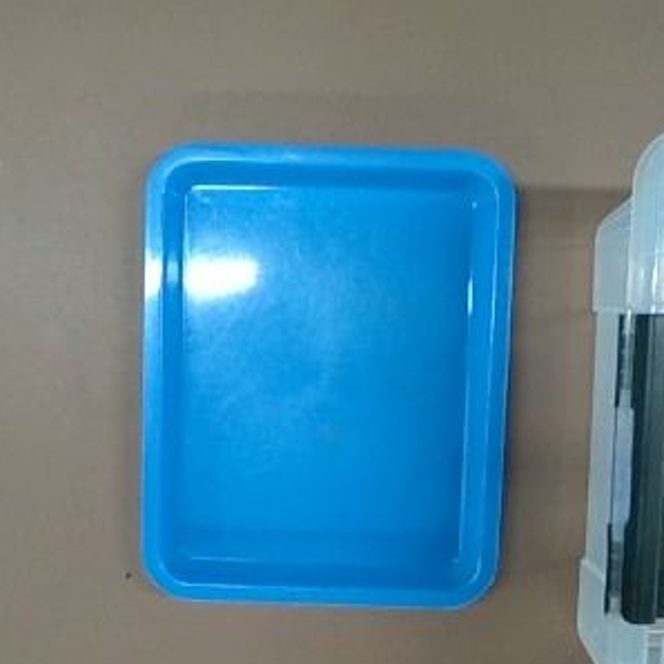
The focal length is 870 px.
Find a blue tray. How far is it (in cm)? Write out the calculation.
Location: (328, 290)
Opposite edges: (318, 601), (332, 147)
Apparent span = sqrt((332 - 318)^2 + (601 - 147)^2) = 454 px
Actual span ≈ 33.1 cm
Depth = focal length * actual span / apparent span = 870 * 33.1 / 454 = 63.4 cm
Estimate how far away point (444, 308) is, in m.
0.65
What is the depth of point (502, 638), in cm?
67.6
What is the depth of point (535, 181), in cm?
63.7
